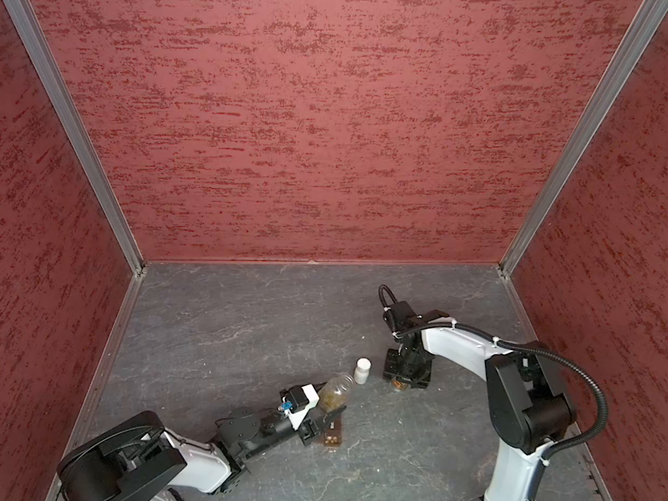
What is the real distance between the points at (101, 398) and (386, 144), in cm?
94.3
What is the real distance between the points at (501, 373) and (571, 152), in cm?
74.0
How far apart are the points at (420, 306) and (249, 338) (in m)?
0.51
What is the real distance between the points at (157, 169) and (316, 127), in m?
0.43
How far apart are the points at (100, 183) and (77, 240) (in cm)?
17.4
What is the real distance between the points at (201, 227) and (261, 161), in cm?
30.2
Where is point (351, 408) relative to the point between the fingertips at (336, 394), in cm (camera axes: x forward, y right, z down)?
17.7, 5.0, 7.8
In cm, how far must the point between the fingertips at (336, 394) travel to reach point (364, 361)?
20.1
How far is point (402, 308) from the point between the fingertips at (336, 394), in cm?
23.1
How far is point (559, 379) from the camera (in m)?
0.53
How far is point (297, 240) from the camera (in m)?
1.20
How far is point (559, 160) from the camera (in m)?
0.97
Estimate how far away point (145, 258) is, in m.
1.28
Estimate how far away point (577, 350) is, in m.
0.97
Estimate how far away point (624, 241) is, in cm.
81.6
